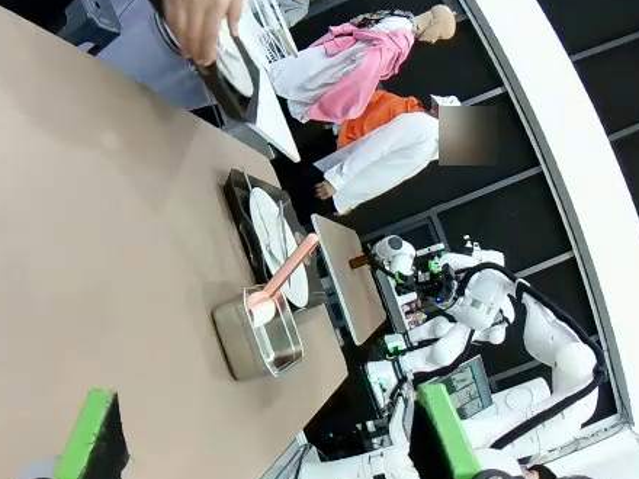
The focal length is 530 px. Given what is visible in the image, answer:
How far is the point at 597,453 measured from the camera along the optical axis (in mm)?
3756

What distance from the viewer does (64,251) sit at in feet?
1.449

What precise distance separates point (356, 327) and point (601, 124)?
3375 mm

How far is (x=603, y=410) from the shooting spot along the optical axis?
13.360 ft

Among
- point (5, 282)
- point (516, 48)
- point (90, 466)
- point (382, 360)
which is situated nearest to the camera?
point (90, 466)

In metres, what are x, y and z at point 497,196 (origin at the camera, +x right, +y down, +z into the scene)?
(1.695, -0.408, 4.821)

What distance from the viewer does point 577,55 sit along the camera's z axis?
426.5cm

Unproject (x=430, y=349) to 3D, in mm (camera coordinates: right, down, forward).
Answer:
(493, 475, 2249)

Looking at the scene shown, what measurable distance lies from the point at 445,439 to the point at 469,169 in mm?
5009

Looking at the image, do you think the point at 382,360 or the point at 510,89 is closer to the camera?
the point at 382,360

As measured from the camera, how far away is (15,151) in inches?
16.46

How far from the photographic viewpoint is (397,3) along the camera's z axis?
15.884 ft

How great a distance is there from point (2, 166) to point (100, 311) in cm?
16.4

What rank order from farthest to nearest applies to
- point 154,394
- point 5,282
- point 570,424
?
point 570,424 > point 154,394 > point 5,282

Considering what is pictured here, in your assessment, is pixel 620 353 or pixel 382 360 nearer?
pixel 382 360

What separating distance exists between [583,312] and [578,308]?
0.061m

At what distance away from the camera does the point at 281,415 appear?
77.8 centimetres

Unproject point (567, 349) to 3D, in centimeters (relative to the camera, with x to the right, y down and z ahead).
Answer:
(54.8, 23.4, 105.8)

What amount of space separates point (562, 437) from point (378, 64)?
1.781 metres

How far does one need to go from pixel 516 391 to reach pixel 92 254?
178.69 inches

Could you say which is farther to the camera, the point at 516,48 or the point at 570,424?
the point at 516,48

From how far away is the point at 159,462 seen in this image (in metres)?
0.451

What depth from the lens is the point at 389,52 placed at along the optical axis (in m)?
2.295
